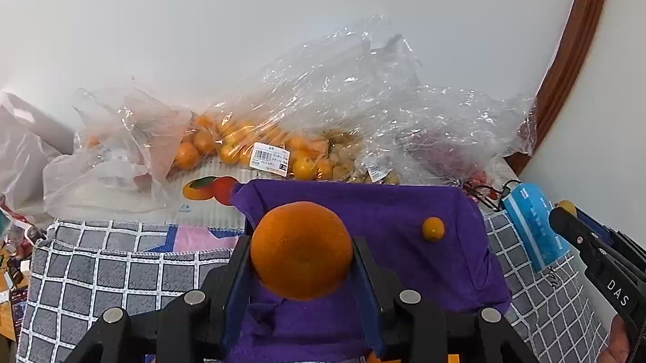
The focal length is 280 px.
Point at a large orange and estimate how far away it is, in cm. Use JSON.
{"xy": [299, 243], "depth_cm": 9.6}
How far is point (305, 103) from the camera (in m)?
0.379
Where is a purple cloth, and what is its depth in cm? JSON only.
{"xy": [456, 270], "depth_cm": 32.6}
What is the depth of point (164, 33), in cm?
33.6
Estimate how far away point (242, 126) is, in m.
0.381
